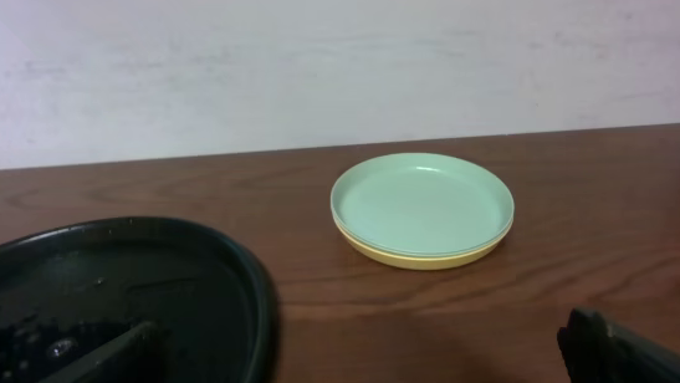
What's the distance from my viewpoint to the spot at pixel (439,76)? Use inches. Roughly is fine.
23 in.

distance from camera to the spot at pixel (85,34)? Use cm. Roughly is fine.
54 cm.

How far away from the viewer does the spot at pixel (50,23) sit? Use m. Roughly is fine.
0.53 m.

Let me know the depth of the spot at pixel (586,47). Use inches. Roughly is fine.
22 in.

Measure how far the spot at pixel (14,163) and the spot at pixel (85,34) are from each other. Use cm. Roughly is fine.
25 cm.

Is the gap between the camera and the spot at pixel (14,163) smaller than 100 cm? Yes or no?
Yes.

